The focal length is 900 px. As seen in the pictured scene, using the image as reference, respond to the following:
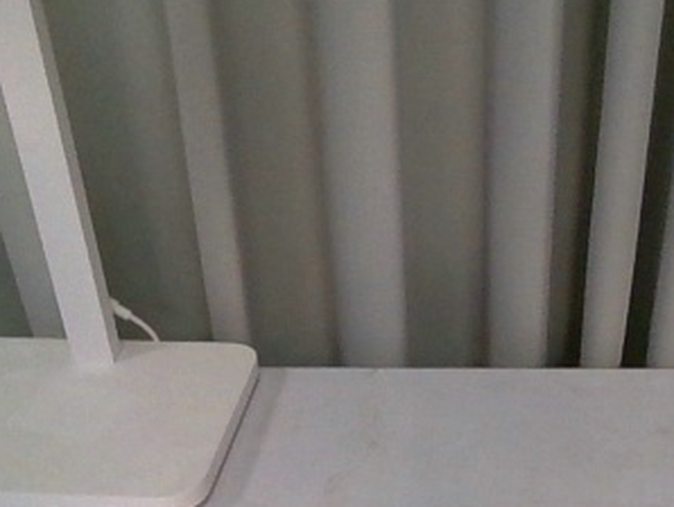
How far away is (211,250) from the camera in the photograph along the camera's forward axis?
0.59 meters

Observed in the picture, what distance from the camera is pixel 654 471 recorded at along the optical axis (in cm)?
46.3

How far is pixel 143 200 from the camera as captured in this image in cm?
60.8

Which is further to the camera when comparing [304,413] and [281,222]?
[281,222]

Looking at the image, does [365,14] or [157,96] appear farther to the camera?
[157,96]

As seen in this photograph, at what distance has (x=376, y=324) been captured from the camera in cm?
59.8

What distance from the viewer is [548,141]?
529 mm

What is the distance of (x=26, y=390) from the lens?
552 millimetres

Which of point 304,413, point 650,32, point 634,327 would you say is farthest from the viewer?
point 634,327

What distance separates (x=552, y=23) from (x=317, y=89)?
0.14 metres

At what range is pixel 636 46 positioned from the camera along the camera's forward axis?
0.49 m

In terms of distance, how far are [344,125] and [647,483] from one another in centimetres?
27.1

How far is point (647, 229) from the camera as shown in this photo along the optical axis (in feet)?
1.86

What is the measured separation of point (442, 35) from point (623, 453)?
0.26m

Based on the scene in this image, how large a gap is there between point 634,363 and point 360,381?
189 mm

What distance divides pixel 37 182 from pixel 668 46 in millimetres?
360

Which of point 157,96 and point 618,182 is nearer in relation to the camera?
point 618,182

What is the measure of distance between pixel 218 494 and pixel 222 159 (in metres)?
0.21

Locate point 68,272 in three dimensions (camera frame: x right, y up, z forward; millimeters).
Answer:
(-150, -12, 526)

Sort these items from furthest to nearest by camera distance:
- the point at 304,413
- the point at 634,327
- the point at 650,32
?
1. the point at 634,327
2. the point at 304,413
3. the point at 650,32

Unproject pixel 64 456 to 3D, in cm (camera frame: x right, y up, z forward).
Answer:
(-14.5, -10.9, 48.6)

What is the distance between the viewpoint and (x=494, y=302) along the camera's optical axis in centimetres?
58.8

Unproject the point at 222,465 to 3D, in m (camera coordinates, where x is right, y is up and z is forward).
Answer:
(-0.063, -0.117, 0.496)
